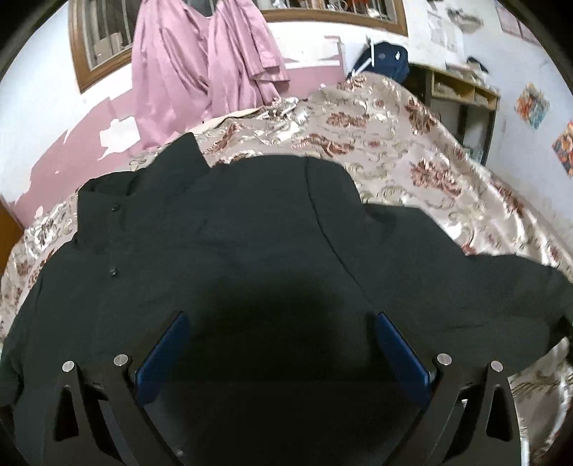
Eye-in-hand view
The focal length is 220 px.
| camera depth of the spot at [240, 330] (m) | 0.133 |
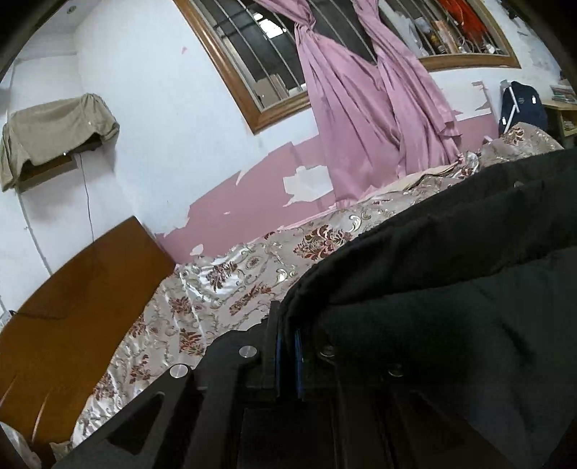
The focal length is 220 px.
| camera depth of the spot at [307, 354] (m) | 0.077 |
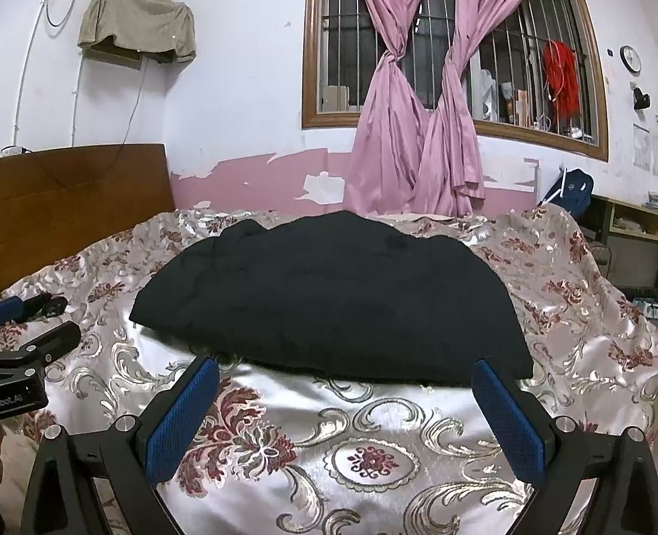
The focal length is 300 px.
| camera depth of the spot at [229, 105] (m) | 1.439 |
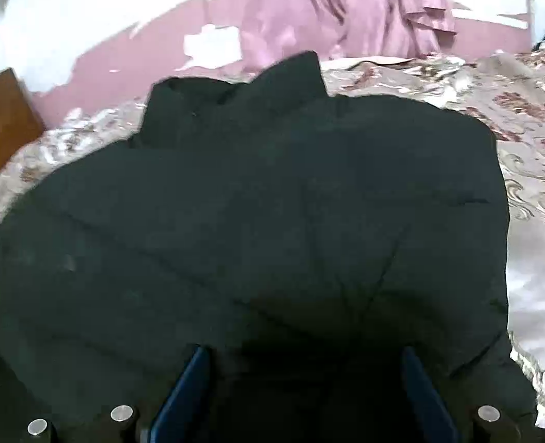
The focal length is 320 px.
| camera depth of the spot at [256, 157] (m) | 0.234 |
